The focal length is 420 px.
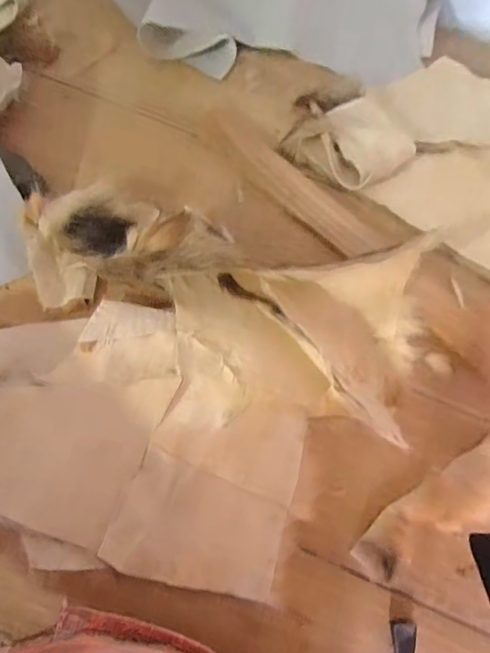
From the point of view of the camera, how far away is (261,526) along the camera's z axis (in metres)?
0.404

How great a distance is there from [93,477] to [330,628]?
0.944ft

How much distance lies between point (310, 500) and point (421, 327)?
240 mm

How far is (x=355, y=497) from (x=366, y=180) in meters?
0.370

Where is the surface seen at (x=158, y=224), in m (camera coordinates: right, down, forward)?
(-0.098, -0.107, 0.478)

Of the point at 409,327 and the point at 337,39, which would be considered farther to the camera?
the point at 337,39

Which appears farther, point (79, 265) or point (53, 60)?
point (53, 60)

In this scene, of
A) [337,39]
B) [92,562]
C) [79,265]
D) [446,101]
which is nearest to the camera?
[92,562]

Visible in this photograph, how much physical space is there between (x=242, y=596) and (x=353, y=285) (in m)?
0.364

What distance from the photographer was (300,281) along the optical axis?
0.502m

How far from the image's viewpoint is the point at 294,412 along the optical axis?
44.5 cm

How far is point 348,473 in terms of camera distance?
0.444m

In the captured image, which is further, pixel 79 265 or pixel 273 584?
pixel 79 265

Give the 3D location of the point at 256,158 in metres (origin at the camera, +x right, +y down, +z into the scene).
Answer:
(0.011, -0.207, 0.579)

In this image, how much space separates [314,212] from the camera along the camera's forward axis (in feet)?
1.834

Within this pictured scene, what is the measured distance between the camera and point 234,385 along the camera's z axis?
445 mm

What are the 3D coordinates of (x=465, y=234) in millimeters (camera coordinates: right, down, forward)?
(263, -103, 550)

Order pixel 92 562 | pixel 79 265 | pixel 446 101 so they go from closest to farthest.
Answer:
pixel 92 562
pixel 79 265
pixel 446 101

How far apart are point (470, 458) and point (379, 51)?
22.71 inches

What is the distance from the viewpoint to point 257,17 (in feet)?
2.229

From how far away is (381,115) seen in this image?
597 millimetres

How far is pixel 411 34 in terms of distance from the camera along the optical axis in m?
0.669

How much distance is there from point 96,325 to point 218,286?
0.145 m
